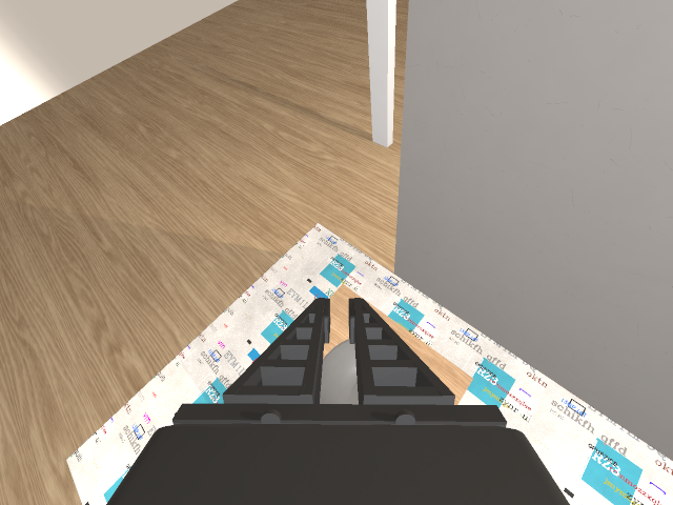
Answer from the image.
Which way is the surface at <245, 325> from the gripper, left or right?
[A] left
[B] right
[A] left
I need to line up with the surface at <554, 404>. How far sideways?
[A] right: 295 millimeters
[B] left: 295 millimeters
[A] right: 295 millimeters
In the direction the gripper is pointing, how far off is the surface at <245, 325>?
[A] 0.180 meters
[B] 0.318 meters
[B] 0.318 meters
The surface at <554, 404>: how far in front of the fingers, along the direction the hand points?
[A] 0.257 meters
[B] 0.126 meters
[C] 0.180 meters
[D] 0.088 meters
[C] 0.180 meters
